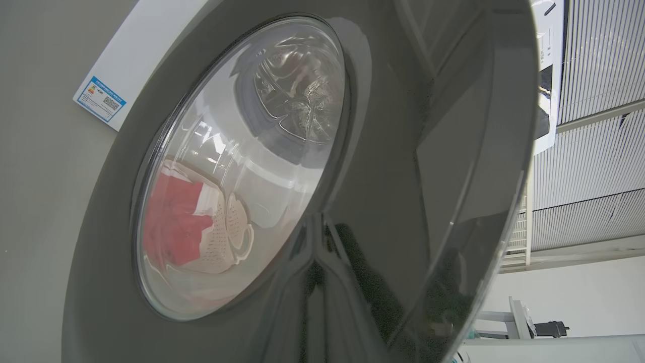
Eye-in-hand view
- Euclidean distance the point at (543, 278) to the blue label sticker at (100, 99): 2.54 meters
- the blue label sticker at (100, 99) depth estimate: 0.44 meters
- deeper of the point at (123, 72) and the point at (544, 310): The point at (544, 310)
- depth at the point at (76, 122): 0.45 meters
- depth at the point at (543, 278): 1.70 meters
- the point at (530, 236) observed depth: 1.76 meters
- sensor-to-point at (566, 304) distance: 1.52 meters
